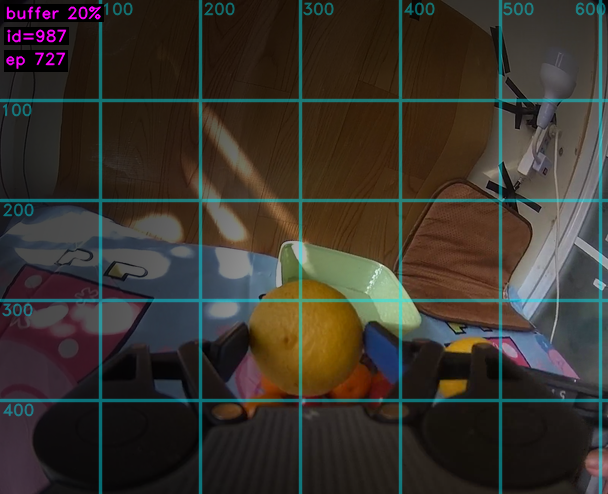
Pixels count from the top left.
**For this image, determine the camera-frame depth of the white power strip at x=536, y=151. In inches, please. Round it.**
Its depth is about 16 inches.

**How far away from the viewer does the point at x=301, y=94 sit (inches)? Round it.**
Roughly 15 inches from the viewpoint.

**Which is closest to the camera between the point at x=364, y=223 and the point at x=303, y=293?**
The point at x=303, y=293 is closest.

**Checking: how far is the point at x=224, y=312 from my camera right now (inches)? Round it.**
Somewhere near 12 inches.

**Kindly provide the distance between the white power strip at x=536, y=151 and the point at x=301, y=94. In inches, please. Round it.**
The distance is about 19 inches.

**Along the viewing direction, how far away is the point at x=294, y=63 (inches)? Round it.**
It's 14 inches away.

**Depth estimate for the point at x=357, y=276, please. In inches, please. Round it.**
About 17 inches from the camera.

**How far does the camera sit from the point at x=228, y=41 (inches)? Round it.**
I'd estimate 12 inches.

